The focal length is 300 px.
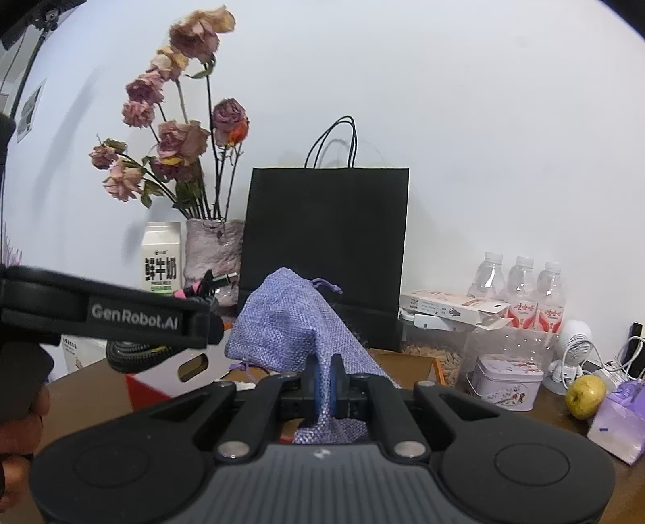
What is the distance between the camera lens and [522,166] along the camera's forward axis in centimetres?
41.6

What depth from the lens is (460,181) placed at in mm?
456

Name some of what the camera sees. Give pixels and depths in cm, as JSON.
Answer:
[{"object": "purple pouch", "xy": [290, 322], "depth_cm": 16.4}]

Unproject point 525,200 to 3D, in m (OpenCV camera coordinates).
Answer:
(0.359, -0.160, 0.426)

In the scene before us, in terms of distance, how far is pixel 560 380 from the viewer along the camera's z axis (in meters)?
0.394

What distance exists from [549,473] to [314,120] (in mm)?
595

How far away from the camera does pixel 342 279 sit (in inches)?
16.62

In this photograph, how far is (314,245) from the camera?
1.409 ft

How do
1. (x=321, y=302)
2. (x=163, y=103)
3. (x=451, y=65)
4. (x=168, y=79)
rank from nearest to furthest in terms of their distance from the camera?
(x=321, y=302) < (x=168, y=79) < (x=451, y=65) < (x=163, y=103)

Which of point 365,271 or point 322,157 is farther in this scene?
point 322,157

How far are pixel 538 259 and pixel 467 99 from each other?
0.319 m

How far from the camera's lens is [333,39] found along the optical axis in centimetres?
46.2

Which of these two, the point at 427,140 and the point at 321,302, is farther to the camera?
the point at 427,140

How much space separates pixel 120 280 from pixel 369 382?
0.848 metres

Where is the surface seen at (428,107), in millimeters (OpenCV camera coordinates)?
(190, -331, 446)

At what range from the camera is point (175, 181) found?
19.62 inches

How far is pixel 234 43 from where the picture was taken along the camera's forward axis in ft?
1.696

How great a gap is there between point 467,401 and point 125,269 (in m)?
0.857
